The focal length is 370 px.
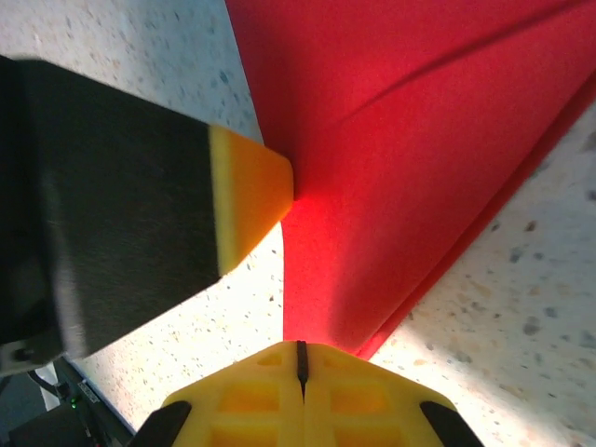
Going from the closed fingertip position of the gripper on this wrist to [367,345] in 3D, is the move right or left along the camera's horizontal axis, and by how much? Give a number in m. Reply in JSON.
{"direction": "right", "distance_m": 0.019}

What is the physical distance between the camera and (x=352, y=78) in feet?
0.303

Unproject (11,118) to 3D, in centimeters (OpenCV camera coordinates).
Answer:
(-5.2, -1.9, 6.5)

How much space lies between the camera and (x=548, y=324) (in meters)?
0.076

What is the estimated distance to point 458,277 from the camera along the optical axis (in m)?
0.087

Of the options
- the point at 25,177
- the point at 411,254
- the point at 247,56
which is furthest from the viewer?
the point at 247,56

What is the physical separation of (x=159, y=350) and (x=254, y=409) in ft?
0.572

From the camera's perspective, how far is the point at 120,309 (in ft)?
0.251

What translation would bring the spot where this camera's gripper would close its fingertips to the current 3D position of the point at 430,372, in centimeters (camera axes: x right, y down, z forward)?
(3.4, 0.5, 0.5)

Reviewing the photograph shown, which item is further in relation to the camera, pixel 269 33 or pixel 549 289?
pixel 269 33

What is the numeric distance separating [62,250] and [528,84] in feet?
0.308

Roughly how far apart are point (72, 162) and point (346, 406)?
2.74 inches

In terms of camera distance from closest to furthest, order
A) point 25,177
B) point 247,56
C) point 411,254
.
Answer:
point 25,177 → point 411,254 → point 247,56

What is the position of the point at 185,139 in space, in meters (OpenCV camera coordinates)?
(-0.024, -0.018, 0.075)

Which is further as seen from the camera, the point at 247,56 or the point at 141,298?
the point at 247,56

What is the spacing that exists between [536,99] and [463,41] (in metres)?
0.019

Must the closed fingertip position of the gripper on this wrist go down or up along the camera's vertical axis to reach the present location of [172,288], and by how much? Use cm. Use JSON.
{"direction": "up", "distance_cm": 2.1}

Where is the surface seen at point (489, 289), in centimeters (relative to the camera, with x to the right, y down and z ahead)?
(4.3, 1.4, 8.2)

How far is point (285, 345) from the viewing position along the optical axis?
0.086 meters

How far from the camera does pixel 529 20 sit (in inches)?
2.59

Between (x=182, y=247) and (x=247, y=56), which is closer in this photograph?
(x=182, y=247)

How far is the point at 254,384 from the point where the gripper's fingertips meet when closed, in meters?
0.026

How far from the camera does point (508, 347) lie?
0.083m

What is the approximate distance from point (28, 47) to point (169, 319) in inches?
8.40

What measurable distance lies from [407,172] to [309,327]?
0.064 metres

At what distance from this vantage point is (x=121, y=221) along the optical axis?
0.073m

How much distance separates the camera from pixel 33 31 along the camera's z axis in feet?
0.766
